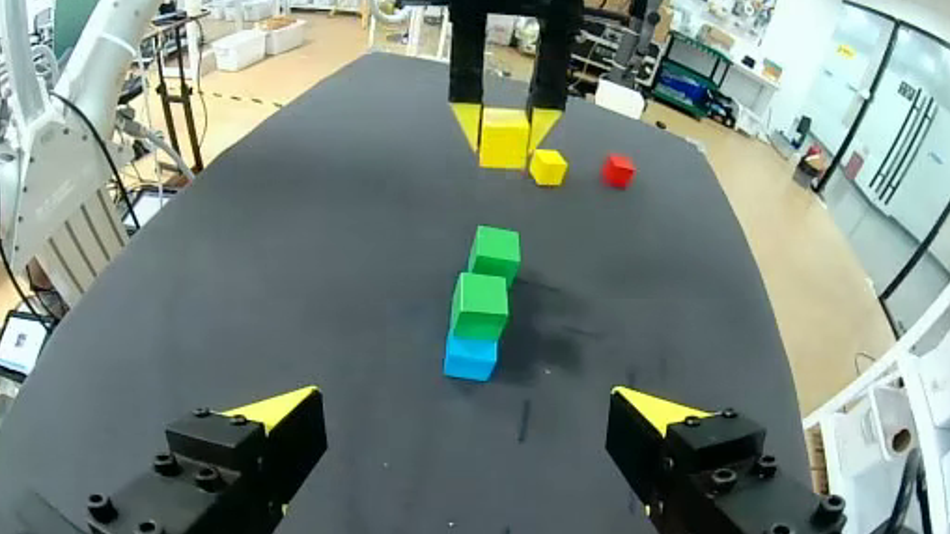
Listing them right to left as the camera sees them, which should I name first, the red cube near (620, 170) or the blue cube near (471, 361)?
The red cube.
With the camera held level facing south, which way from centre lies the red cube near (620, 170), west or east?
West.
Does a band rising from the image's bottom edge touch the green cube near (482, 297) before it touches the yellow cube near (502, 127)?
Yes.
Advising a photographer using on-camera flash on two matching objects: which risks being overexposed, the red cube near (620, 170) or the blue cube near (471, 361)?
The blue cube.
